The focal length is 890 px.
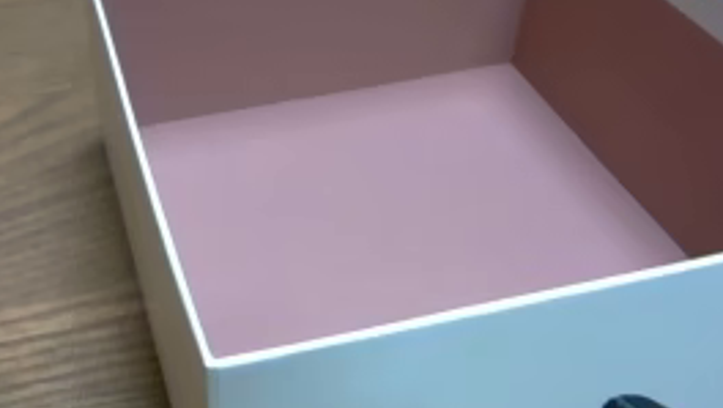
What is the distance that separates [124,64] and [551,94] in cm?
17.9

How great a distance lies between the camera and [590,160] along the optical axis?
14.77 inches

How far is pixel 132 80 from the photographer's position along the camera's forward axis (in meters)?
0.340

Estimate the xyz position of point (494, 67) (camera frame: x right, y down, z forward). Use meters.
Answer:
(0.057, -0.062, 0.413)

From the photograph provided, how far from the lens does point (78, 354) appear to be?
0.924ft

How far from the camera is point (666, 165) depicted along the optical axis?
345 mm

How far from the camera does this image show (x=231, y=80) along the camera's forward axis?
36.1cm

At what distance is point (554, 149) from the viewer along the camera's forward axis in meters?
0.377

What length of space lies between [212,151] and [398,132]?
7.7 cm

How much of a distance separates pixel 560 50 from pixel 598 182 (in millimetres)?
56

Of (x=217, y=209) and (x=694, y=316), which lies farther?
(x=217, y=209)

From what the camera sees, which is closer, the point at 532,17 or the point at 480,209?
the point at 480,209

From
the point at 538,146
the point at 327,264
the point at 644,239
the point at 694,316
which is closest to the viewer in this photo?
the point at 694,316

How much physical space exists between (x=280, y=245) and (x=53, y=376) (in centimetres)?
9.3

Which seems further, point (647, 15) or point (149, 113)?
point (149, 113)

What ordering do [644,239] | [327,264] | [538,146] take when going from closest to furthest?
[327,264], [644,239], [538,146]

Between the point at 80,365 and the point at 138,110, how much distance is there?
117 mm

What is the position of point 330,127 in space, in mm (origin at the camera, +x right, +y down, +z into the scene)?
(-14, -32, 373)

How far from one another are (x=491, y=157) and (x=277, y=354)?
0.678ft

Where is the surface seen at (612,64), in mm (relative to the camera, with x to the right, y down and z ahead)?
(91, -53, 355)

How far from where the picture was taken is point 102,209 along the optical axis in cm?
33.0

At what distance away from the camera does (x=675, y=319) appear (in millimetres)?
224

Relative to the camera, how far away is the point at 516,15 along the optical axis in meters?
0.396
